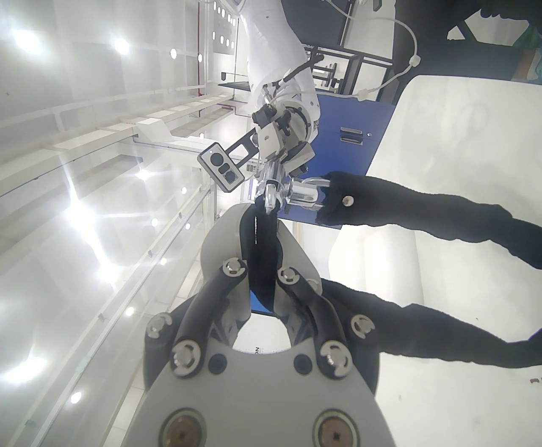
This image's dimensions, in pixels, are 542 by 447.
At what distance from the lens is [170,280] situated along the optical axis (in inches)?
173.37

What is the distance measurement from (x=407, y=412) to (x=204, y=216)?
5.356m

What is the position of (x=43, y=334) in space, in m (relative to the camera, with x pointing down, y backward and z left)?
(1.435, -2.417, 2.776)

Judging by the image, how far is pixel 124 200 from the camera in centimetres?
316.4

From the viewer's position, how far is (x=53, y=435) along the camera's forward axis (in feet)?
8.565

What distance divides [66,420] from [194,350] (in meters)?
4.832

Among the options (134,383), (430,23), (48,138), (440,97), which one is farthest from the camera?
(134,383)

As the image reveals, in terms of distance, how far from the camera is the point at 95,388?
3114 millimetres

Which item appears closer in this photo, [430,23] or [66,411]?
[430,23]

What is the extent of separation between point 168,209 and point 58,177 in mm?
1972

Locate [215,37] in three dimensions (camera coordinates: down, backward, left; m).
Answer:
(-4.854, -4.971, 1.194)

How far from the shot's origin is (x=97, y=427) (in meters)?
3.211

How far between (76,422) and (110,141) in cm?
428.6

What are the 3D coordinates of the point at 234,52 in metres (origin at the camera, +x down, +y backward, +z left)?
(-4.573, -5.093, 0.698)

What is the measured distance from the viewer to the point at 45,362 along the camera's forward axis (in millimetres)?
2475

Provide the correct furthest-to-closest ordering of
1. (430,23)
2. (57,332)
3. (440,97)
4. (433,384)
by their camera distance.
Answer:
(57,332) → (430,23) → (440,97) → (433,384)

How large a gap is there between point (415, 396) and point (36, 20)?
3.793 metres

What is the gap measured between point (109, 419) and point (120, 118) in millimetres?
5213

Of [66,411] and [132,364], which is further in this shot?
[132,364]

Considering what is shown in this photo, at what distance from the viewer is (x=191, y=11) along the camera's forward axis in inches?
159.52

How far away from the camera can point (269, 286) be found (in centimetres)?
10.0

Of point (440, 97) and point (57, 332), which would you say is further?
point (57, 332)

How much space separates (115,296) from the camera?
325.3 cm
